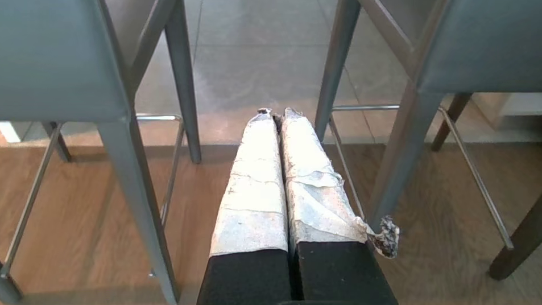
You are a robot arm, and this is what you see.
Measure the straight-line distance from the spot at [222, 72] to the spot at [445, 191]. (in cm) 86.0 centimeters
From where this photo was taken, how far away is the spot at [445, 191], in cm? 106.2 centimeters
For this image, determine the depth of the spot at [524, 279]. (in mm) 897 millimeters
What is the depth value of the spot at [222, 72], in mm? 1403 millimeters
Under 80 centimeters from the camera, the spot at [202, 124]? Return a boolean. false
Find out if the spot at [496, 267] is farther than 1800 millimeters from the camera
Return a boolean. false
